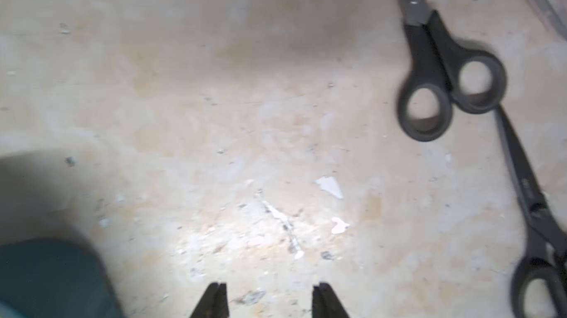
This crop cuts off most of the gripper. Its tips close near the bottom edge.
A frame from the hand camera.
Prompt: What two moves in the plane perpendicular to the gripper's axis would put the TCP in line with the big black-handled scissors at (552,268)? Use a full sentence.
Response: The gripper should go 19.5 centimetres to the right and 6.5 centimetres down.

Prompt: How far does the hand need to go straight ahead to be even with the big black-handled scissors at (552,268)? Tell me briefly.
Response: 7.0 centimetres along the approach axis.

